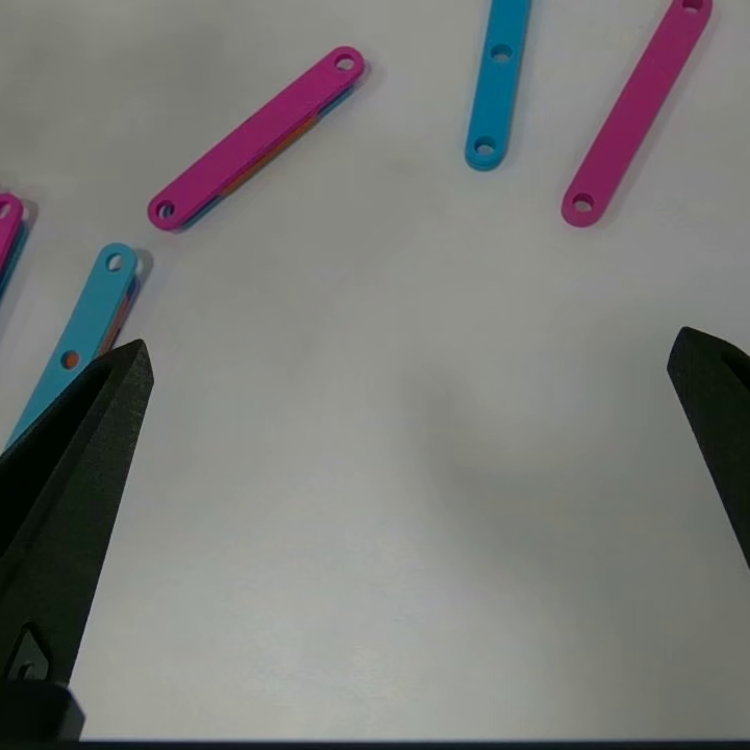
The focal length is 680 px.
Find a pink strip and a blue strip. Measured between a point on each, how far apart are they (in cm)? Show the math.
Pink strip: pixel (315, 90), depth ≈ 32.4 cm
Blue strip: pixel (504, 76), depth ≈ 31.4 cm
Offset across the image ≈ 8.9 cm
Depth offset = 32.4 - 31.4 = 1.0 cm
Total distance = √(offset across the image² + depth offset²) = √(8.9² + 1.0²) = 9.0 cm
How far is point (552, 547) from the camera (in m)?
0.264
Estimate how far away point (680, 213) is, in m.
0.291
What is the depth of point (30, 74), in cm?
37.4
